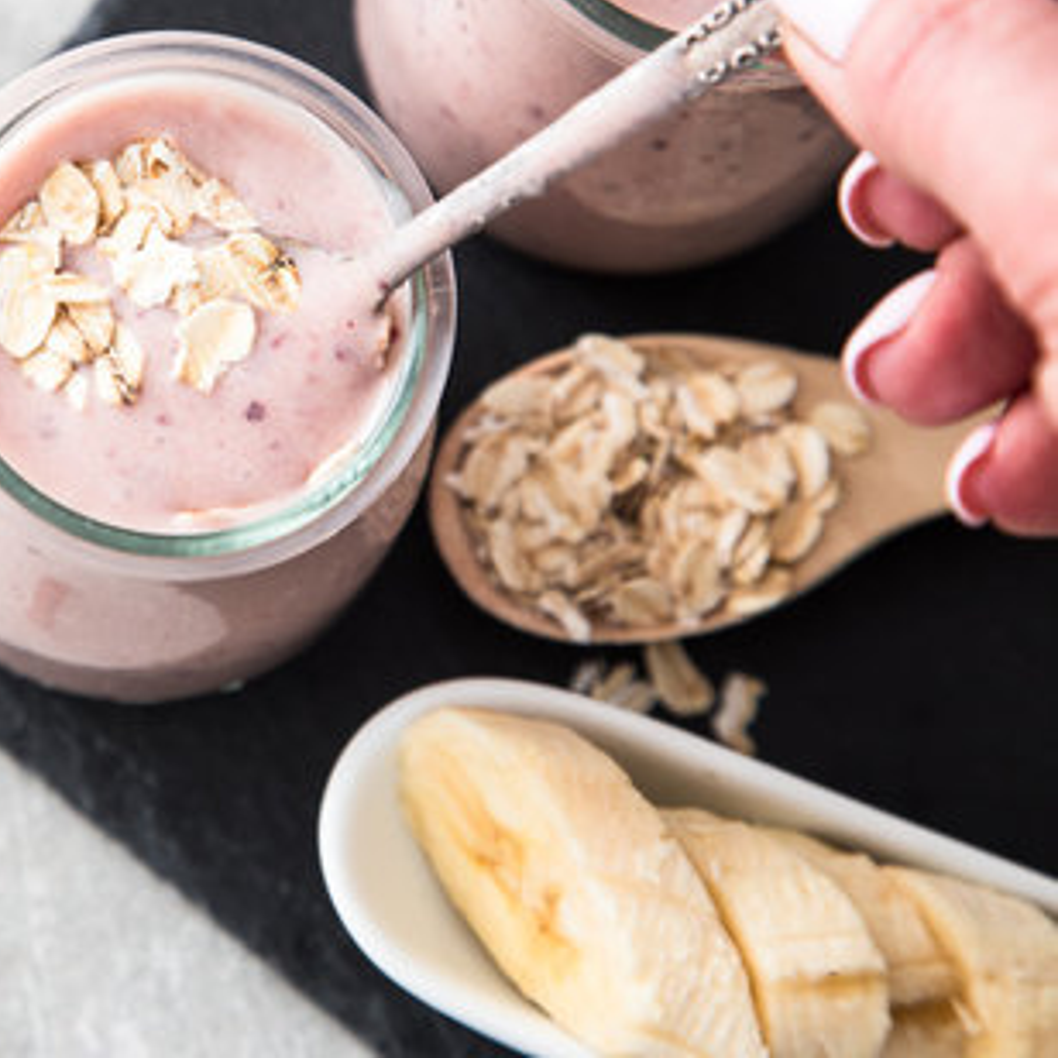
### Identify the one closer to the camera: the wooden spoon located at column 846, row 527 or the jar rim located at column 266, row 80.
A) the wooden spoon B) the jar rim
B

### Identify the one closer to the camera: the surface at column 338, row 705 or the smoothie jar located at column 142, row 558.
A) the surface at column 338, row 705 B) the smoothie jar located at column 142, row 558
B

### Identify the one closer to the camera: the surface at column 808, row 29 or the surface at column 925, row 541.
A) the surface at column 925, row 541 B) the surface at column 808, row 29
B

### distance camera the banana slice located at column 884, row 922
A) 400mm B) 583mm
A

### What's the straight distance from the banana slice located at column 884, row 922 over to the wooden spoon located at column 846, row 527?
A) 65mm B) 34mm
A

